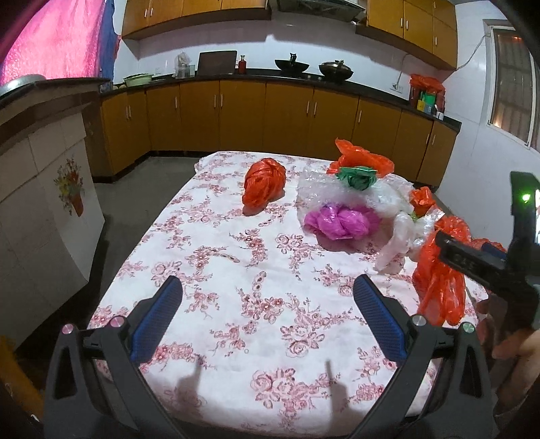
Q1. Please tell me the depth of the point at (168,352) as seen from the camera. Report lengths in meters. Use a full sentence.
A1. The camera sees the point at (168,352) at a depth of 0.136 meters.

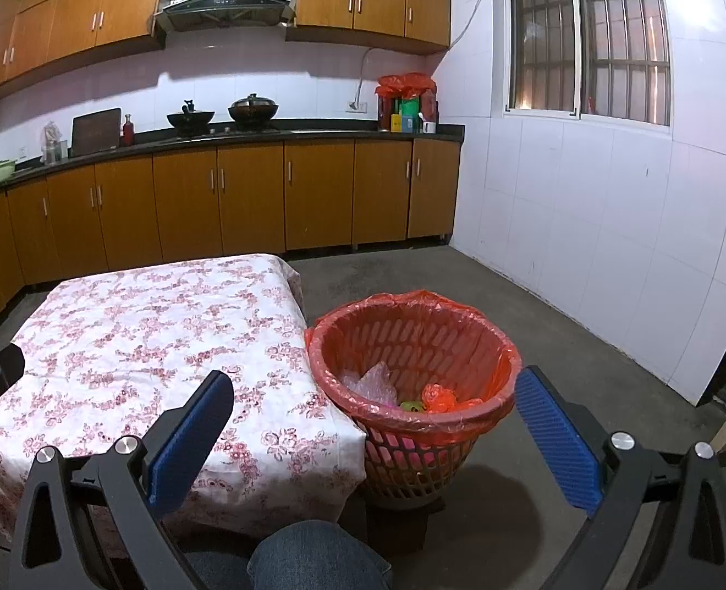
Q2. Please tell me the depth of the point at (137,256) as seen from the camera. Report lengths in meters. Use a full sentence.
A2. The camera sees the point at (137,256) at a depth of 1.652 meters.

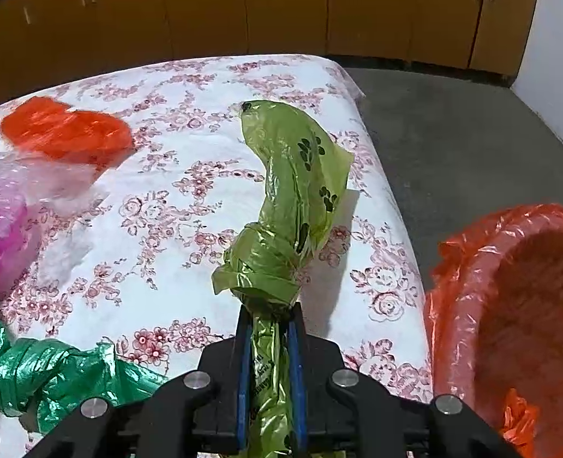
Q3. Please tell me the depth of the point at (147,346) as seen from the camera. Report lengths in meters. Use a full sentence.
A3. The camera sees the point at (147,346) at a depth of 0.149 meters.

